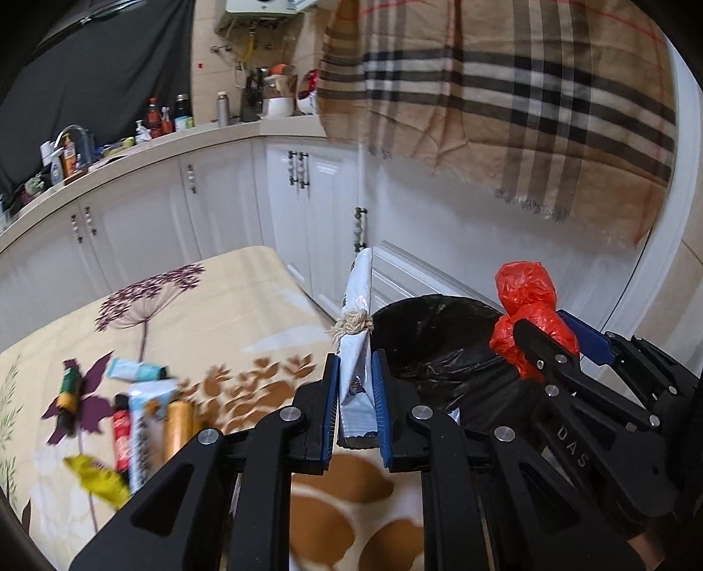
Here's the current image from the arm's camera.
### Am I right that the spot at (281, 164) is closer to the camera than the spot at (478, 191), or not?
No

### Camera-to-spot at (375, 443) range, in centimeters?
9.3cm

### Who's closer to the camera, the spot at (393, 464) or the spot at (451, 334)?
The spot at (393, 464)

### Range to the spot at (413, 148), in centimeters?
37.1cm

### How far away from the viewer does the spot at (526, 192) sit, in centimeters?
27.6cm

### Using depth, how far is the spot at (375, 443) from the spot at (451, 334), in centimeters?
33.6cm

